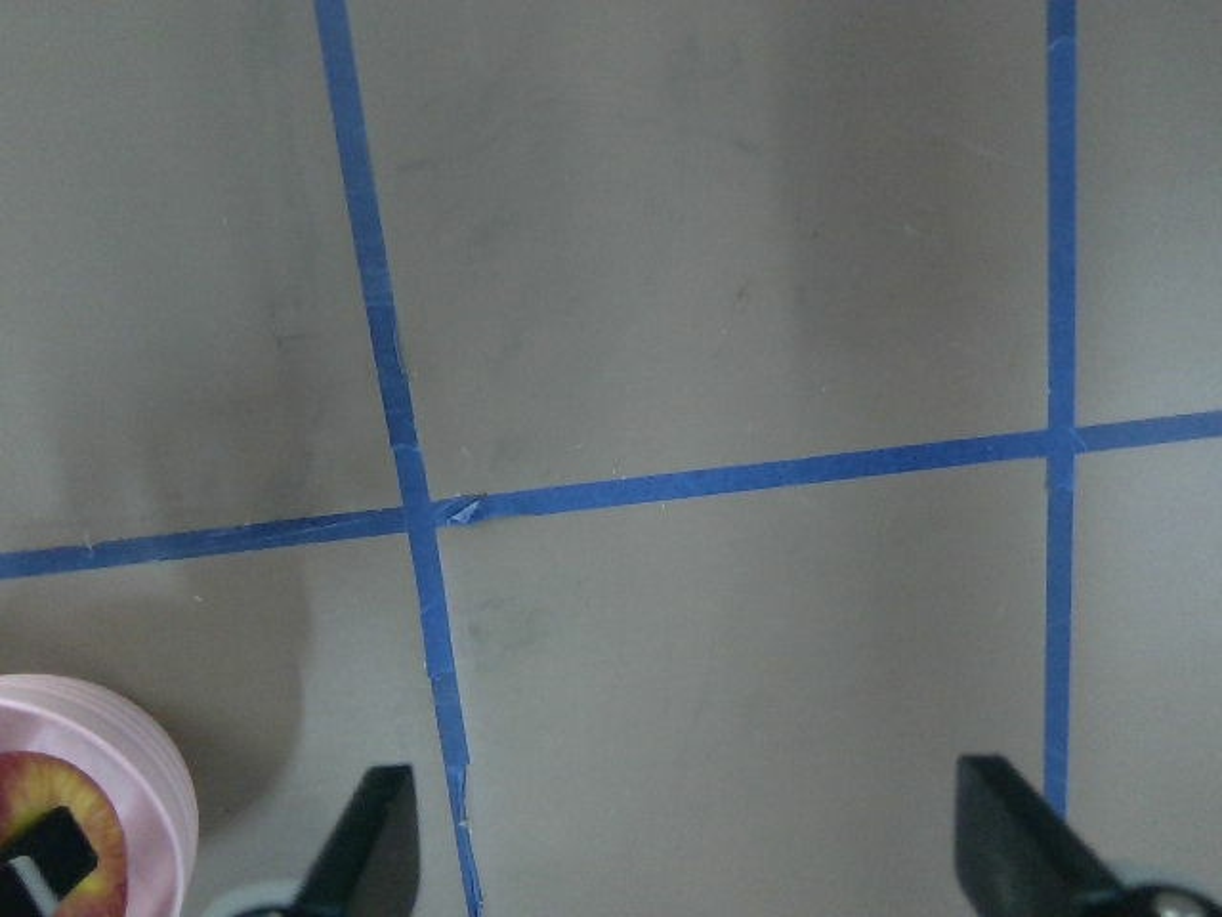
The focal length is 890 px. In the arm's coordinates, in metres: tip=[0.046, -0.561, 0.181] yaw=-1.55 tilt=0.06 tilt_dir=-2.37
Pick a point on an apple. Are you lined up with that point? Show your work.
Apple: pixel (35, 782)
Where the gripper would land: (631, 551)
Gap right in the picture ≈ -0.192 m
Gap up in the picture ≈ -0.055 m
Picture right, in the arm's axes = (cos(yaw), sin(yaw)) = (cos(-1.55), sin(-1.55)) = (0.021, -1.000)
Picture up, in the arm's axes = (-sin(yaw), cos(yaw)) = (1.000, 0.021)
Move = gap right · picture right + gap up · picture up = -0.192 · (0.021, -1.000) + (-0.055) · (1.000, 0.021) = (-0.059, 0.191) m
New position = tip + move = (0.046, -0.561) + (-0.059, 0.191) = (-0.013, -0.370) m
Length of the move = √((-0.059)² + 0.191²) = 0.200 m
Lined up (within 0.02 m)? 0.200 ≥ 0.02, so no
